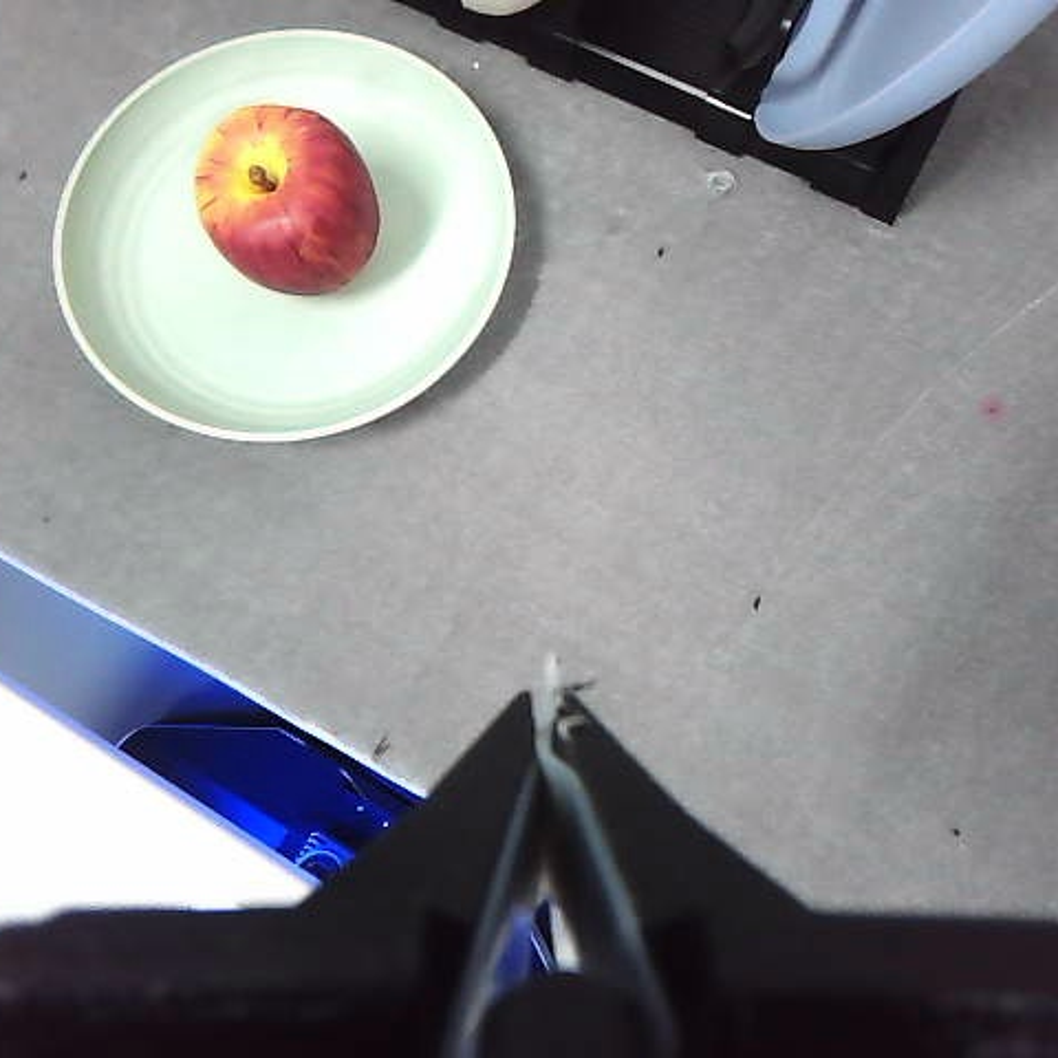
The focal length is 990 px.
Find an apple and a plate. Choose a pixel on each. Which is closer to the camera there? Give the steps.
Apple: pixel (283, 188), depth ≈ 38.6 cm
Plate: pixel (219, 353), depth ≈ 43.8 cm
Compare the depths: 38.6 < 43.8
Answer: apple
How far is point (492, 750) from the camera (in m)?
0.108
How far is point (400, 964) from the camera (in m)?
0.053
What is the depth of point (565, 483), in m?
0.425
